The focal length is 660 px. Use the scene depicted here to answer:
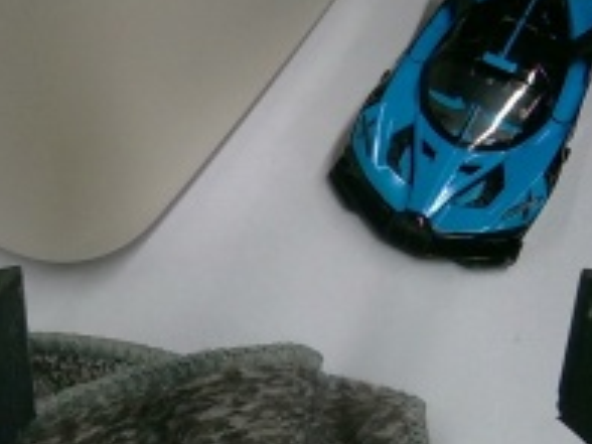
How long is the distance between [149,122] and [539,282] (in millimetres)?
138

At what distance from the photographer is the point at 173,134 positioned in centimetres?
18.0

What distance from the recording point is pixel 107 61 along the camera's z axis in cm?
13.2

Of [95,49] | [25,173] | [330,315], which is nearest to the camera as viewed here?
[95,49]

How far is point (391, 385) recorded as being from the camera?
19.2 cm

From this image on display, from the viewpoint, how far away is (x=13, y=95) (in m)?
0.127

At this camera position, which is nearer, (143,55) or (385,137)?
(143,55)

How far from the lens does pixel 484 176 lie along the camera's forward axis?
21.7 cm

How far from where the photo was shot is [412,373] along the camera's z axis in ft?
0.641

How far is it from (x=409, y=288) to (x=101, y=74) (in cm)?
12.2

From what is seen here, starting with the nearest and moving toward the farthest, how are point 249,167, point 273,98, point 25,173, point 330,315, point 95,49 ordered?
1. point 95,49
2. point 25,173
3. point 330,315
4. point 249,167
5. point 273,98

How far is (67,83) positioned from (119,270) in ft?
0.281

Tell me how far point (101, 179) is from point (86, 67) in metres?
0.038

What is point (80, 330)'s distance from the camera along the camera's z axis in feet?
0.614

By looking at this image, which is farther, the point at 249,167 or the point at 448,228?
the point at 249,167

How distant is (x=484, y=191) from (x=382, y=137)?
3.7cm

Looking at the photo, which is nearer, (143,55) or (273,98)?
(143,55)

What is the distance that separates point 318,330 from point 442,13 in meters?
0.138

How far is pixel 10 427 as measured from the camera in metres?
0.085

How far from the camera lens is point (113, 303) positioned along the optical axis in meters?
0.194

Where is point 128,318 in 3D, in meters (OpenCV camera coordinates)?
(-0.051, 0.029, 0.192)

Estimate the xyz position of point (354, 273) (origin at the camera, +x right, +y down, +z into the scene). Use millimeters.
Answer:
(18, 17, 214)

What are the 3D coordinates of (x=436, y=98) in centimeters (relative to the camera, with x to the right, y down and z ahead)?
(4.7, -4.2, 23.1)
